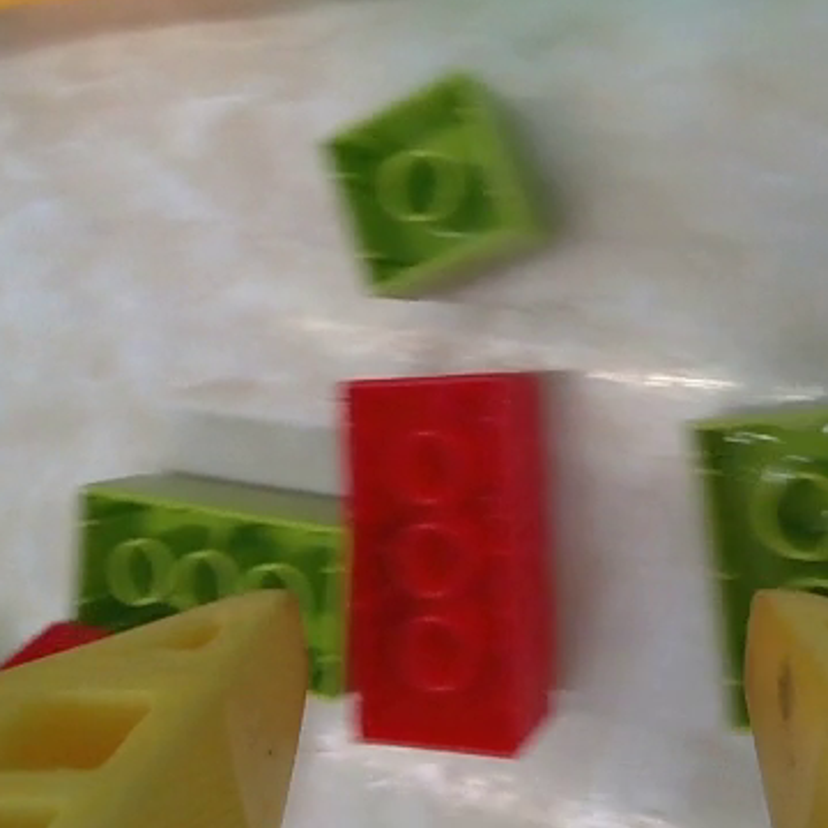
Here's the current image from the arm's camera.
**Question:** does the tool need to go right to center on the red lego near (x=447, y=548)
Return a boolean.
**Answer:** False

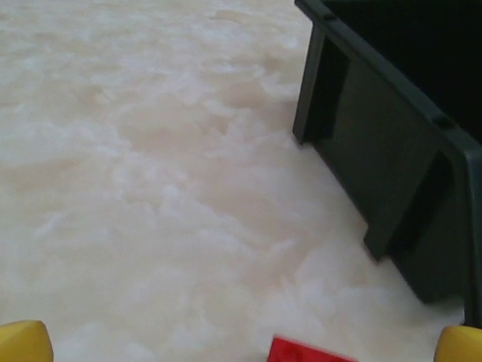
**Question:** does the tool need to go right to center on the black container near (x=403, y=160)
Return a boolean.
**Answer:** True

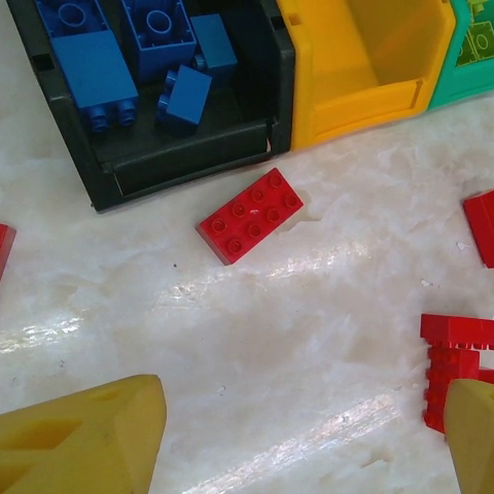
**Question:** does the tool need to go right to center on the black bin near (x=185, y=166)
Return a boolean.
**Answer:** False

